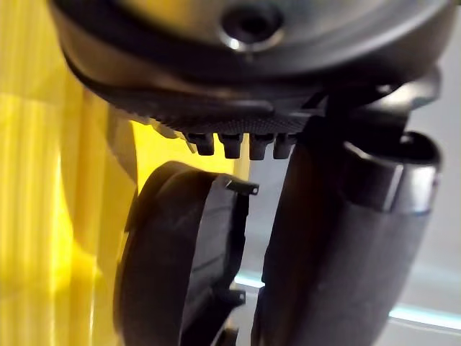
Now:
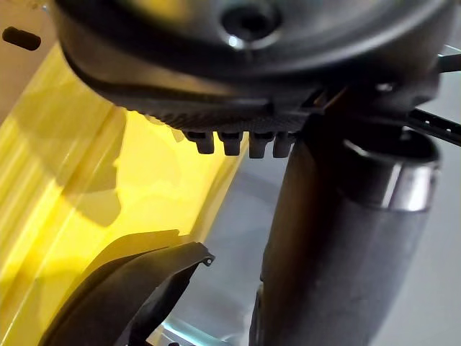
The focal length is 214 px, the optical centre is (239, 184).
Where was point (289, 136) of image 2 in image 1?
on the gripper
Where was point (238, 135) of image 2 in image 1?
on the gripper
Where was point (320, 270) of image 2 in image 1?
on the gripper
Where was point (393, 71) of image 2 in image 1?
on the gripper
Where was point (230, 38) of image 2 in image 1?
moved
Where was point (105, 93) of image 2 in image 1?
on the gripper
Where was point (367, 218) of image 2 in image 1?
on the gripper
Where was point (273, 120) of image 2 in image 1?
on the gripper
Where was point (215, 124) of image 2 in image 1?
on the gripper
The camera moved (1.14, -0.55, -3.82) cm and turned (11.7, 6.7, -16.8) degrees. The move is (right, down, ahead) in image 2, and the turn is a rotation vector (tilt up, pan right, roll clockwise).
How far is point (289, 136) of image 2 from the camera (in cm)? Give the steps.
Match in image 1: it moves with the camera, so can't triangulate
Depth by eye ≈ 10.1 cm
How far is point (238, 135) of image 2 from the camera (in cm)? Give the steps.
Match in image 1: it moves with the camera, so can't triangulate
Depth by eye ≈ 11.1 cm
